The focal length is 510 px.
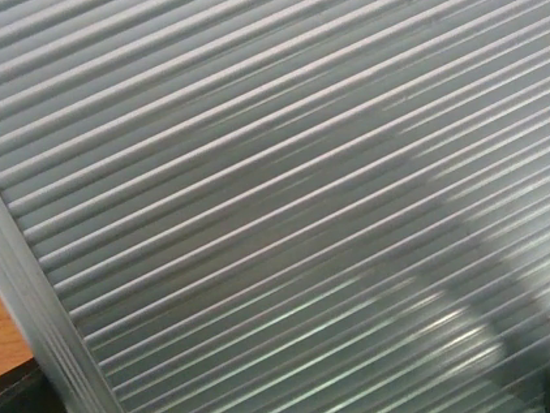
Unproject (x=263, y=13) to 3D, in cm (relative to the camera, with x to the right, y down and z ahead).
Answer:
(-0.2, -3.2, 8.3)

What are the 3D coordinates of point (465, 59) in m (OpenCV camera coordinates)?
(0.033, -0.026, 0.086)

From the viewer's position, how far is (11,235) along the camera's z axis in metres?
0.084

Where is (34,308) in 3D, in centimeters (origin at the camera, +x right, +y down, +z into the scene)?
(-3.9, 1.6, 8.4)

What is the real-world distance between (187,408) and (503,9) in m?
0.088

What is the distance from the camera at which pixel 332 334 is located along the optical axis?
8.8 cm

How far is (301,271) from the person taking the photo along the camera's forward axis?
8.6 cm

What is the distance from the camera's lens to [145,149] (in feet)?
0.273

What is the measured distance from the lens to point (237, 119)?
83 millimetres

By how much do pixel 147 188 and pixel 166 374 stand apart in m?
0.031

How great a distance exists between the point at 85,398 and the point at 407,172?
6.6 centimetres

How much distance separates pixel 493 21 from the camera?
8.6 centimetres

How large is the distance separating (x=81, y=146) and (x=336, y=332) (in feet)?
0.172

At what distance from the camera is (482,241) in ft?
0.290

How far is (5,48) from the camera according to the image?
0.272 ft

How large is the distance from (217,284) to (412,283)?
1.32 inches

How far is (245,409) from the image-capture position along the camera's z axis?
8.9 cm
